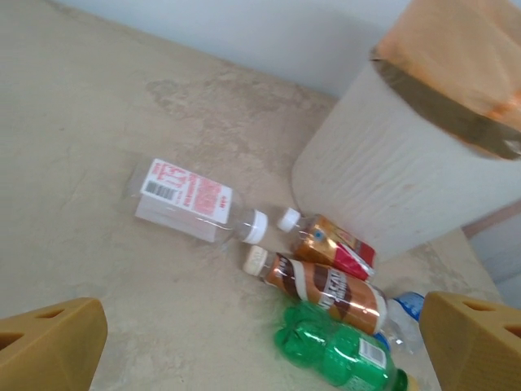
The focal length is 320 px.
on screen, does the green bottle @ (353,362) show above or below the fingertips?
below
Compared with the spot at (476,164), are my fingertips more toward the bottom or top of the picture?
bottom
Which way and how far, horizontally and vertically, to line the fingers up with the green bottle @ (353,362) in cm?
right 9.0 cm, down 20.2 cm
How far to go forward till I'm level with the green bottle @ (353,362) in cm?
roughly 12.9 cm
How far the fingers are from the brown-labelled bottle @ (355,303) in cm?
roughly 28.1 cm
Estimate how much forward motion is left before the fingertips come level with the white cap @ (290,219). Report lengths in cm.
roughly 27.2 cm
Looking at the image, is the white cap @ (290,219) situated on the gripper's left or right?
right
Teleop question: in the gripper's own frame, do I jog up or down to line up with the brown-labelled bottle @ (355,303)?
down
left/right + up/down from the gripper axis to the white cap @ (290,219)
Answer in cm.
right 3.8 cm, down 13.0 cm
